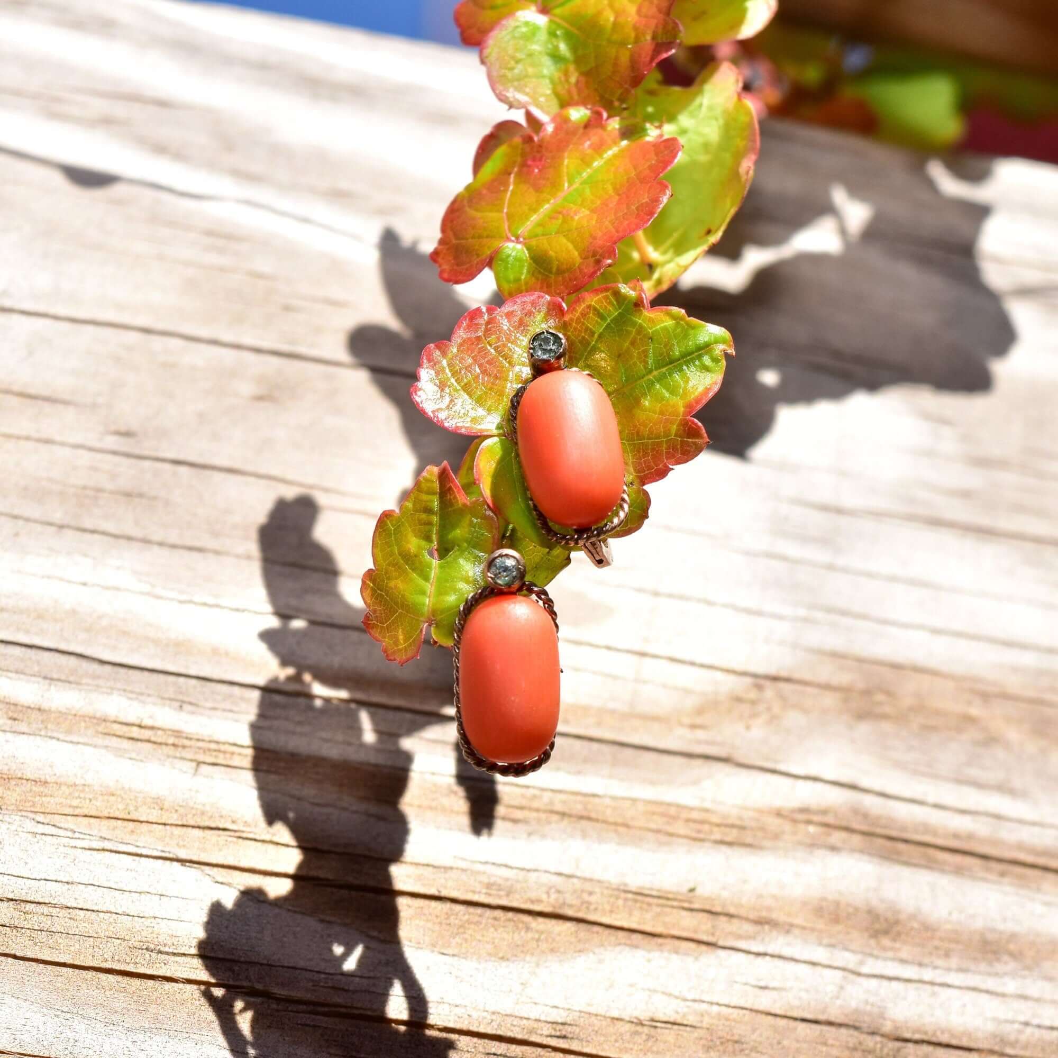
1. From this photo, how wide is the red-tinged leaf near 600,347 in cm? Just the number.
2.7
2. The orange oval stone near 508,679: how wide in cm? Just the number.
0.8
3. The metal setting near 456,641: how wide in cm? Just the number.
1.0
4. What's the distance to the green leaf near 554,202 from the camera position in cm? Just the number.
13.8
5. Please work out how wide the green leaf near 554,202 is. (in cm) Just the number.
1.6
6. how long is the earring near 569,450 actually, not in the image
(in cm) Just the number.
2.0
